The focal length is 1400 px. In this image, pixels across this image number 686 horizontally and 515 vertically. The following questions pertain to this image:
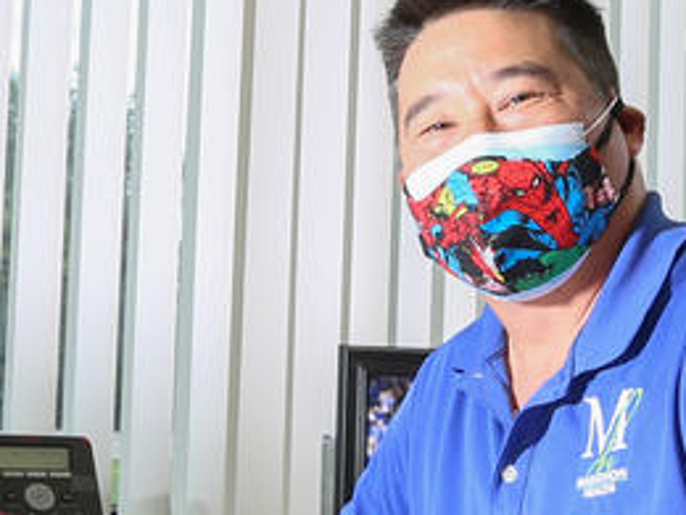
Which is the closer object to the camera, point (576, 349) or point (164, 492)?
point (576, 349)

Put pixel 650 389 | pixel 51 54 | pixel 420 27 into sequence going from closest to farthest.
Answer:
pixel 650 389 < pixel 420 27 < pixel 51 54

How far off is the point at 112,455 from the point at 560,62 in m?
1.02

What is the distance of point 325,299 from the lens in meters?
2.33

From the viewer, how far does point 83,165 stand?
2.09 metres

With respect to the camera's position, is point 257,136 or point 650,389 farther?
point 257,136

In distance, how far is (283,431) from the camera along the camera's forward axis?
2.25 meters

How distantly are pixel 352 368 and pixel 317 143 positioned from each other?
45 cm

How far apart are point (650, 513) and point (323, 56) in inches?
53.4

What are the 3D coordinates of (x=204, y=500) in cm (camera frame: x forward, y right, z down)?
(218, -22, 38)

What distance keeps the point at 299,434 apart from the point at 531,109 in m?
1.05

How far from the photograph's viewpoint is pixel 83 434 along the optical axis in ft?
6.69

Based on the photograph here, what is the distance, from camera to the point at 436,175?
1.34 metres

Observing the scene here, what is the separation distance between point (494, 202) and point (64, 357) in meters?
0.95

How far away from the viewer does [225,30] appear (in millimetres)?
2263

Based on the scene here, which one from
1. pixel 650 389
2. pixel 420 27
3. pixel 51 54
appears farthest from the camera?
pixel 51 54

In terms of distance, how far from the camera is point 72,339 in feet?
6.77

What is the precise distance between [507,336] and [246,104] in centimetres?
97

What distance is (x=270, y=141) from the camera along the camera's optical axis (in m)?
2.30

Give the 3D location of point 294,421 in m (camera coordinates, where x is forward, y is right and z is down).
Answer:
(2.27, -0.08, 0.27)

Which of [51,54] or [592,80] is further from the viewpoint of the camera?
[51,54]

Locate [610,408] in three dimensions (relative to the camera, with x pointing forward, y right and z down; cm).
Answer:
(122, 22, 13)

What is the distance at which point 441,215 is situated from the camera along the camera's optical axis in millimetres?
1337
